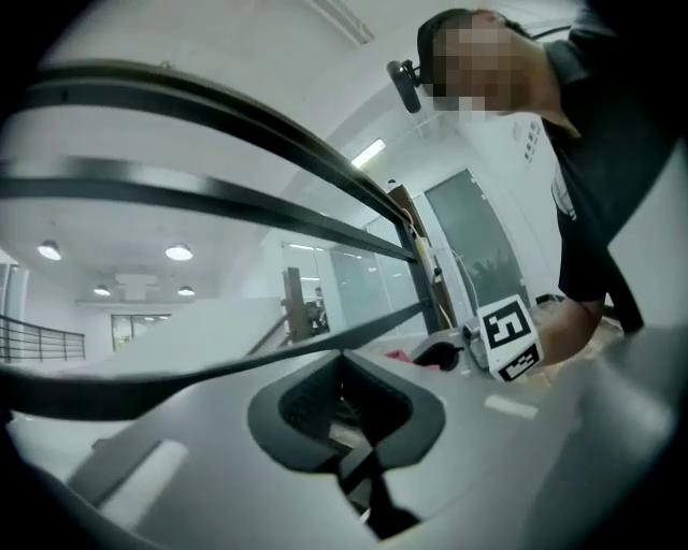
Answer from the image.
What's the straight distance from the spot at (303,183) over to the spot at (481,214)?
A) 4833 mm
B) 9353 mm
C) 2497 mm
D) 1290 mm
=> C)
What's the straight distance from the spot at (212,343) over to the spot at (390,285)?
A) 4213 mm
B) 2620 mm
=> B)
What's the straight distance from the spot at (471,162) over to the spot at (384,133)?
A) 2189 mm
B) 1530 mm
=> B)
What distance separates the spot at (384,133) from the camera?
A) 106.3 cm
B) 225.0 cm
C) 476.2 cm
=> B)
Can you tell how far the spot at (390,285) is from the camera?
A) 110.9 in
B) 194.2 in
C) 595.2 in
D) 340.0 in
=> A)
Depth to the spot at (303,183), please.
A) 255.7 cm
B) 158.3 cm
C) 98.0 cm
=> B)
